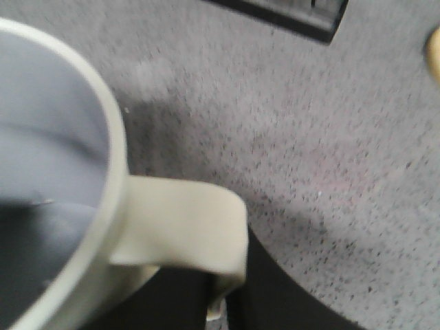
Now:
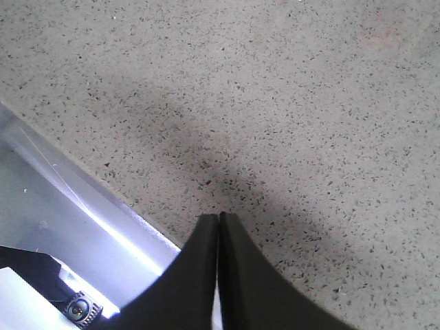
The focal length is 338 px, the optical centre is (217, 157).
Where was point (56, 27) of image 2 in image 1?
out of view
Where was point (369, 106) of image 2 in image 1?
out of view
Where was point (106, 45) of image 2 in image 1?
out of view
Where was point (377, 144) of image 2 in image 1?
out of view
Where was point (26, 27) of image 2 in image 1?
out of view
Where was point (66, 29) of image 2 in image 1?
out of view
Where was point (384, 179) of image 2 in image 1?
out of view
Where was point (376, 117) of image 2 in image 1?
out of view
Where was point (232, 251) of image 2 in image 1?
on the gripper
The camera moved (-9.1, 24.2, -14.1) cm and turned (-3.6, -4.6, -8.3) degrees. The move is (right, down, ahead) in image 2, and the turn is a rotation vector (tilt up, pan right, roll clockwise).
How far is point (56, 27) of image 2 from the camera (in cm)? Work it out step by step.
In image 1: out of view, so can't triangulate
Depth ≈ 26.7 cm
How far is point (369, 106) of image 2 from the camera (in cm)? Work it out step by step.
In image 1: out of view, so can't triangulate
Depth ≈ 26.5 cm
